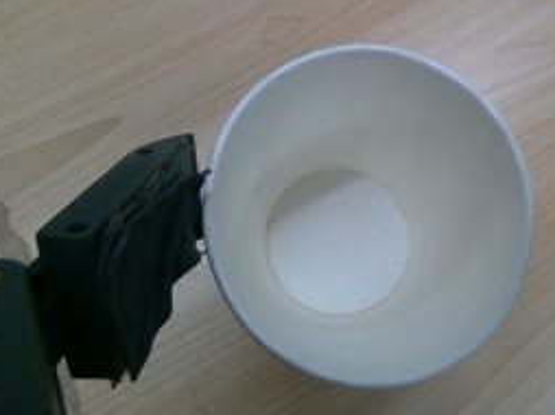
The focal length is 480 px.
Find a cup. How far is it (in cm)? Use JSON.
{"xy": [370, 228], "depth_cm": 17.6}
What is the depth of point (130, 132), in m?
0.181
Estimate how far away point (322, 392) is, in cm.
16.0
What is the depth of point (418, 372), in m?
0.091
